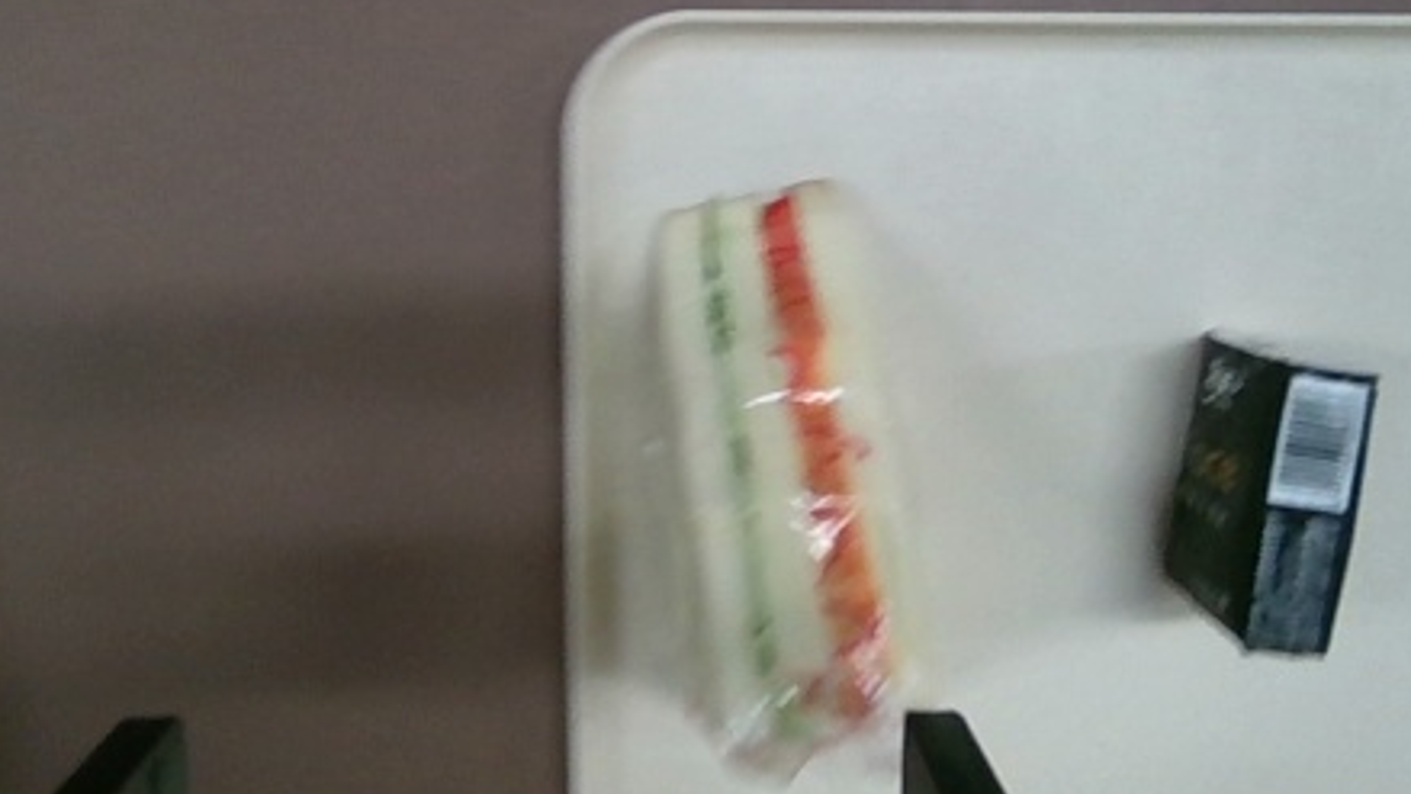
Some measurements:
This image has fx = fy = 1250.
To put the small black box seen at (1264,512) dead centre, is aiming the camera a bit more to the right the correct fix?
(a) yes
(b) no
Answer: (a)
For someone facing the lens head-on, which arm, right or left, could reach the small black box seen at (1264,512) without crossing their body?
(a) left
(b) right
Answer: (a)
